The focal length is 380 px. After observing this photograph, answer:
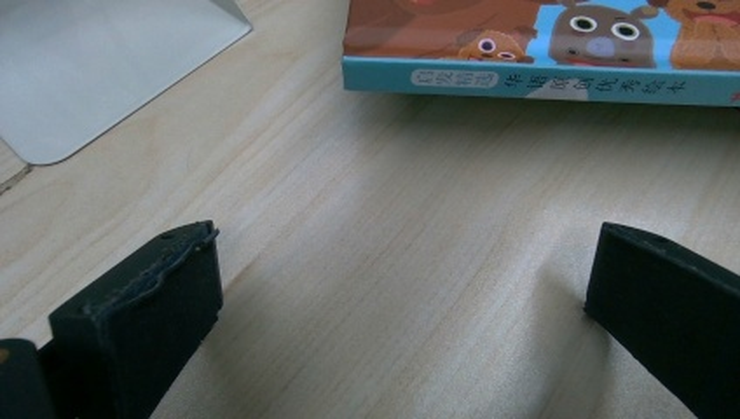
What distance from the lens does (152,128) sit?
0.122 meters

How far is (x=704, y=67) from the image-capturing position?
0.085m

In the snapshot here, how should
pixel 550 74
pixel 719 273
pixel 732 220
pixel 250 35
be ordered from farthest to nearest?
pixel 250 35 > pixel 732 220 > pixel 550 74 > pixel 719 273

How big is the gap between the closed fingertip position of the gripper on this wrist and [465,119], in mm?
44

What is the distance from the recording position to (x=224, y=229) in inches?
4.19

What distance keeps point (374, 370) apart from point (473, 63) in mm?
75

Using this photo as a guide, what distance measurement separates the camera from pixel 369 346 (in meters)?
0.092

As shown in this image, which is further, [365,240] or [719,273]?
[365,240]

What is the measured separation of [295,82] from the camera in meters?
0.131

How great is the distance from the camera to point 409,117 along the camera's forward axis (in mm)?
124

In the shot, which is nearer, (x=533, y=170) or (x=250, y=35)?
(x=533, y=170)

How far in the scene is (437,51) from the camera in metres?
0.087

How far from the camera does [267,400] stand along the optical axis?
8.7cm

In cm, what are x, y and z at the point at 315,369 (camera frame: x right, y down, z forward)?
(-1.3, 3.8, 9.0)

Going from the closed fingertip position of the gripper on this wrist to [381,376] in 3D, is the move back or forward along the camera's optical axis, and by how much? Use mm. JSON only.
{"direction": "back", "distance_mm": 24}

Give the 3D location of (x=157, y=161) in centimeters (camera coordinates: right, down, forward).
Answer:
(-6.6, -1.5, 11.6)

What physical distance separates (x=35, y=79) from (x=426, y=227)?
0.142 metres

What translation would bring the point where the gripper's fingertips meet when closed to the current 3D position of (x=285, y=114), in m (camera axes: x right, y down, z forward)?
(-0.037, -0.039, 0.011)

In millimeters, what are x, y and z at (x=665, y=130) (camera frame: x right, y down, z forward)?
(96, -26, 122)

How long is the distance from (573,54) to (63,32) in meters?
0.173

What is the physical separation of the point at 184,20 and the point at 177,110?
0.144 feet

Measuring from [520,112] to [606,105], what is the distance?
0.030 m

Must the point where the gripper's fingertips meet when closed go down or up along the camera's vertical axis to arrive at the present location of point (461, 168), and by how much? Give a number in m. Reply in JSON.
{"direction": "up", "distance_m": 0.020}

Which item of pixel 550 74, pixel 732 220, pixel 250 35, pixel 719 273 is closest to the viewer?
pixel 719 273

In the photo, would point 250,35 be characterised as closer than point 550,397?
No

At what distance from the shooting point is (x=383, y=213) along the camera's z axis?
108 millimetres

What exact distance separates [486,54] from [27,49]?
6.31 inches
